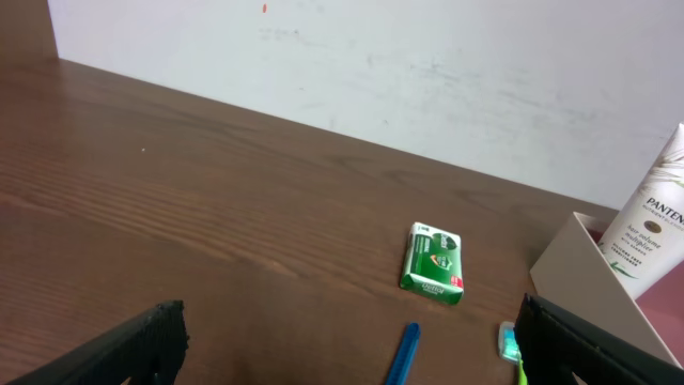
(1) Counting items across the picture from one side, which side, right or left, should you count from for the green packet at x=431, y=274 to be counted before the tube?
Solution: Left.
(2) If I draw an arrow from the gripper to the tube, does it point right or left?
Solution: Right.
